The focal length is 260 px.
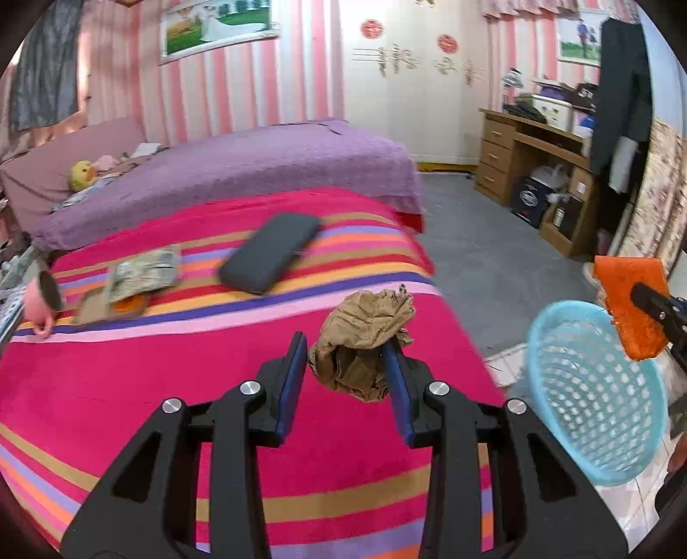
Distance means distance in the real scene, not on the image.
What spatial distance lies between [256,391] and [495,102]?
313.2 centimetres

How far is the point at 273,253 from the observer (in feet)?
0.99

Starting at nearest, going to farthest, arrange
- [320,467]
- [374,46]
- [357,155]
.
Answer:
[320,467] → [357,155] → [374,46]

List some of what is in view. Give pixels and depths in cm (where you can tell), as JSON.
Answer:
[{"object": "wooden desk", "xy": [528, 159], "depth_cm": 151.8}, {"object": "crumpled brown paper wad", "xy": [365, 340], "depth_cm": 10.0}, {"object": "pink cup", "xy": [43, 297]}, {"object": "striped pink blanket", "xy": [172, 387], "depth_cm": 17.7}, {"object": "orange wrapper", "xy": [631, 310]}, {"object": "basket", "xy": [597, 396]}]

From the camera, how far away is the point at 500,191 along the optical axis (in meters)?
1.73

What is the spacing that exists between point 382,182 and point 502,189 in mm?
1322

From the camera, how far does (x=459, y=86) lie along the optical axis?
6.319ft

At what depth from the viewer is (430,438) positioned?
0.200 ft

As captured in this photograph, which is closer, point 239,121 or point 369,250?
point 369,250

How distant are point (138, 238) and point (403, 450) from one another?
483 mm

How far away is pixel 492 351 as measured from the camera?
2.518 feet

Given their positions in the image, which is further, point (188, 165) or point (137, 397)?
point (188, 165)

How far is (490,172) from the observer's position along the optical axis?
179.6 centimetres

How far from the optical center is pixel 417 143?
7.393 ft

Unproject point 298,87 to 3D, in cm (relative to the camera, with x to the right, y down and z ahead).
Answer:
(-46.5, -192.3, 223.5)

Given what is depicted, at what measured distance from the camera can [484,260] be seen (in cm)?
118.8

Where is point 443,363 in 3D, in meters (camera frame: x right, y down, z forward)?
(0.082, 0.074, 0.198)

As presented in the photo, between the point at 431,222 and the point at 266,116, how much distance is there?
2064 millimetres
